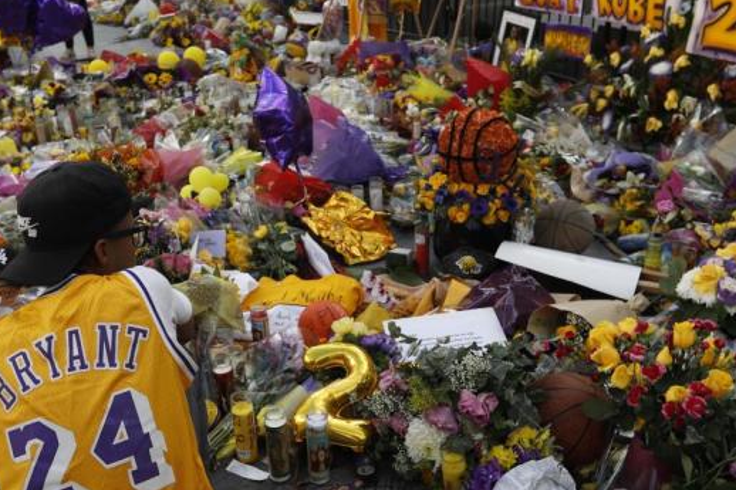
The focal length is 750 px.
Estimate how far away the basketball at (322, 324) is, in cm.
338.5
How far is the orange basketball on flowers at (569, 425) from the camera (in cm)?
263.1
